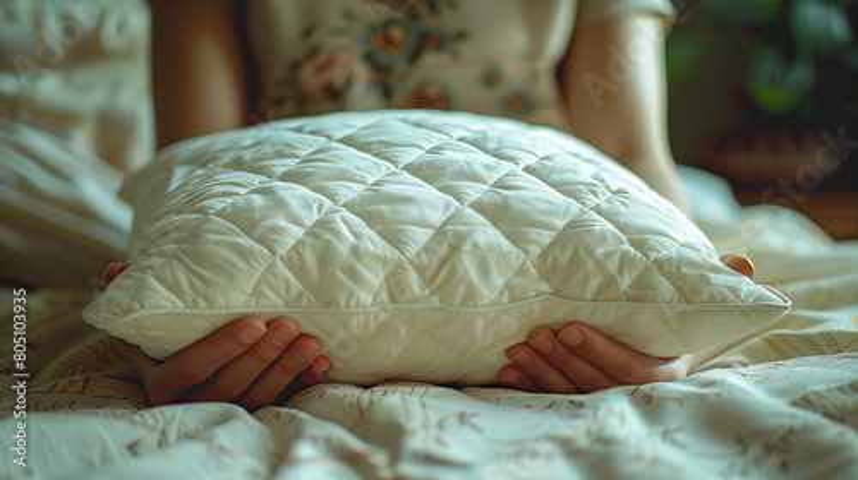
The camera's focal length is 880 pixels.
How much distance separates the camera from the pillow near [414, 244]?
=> Approximately 19.3 inches
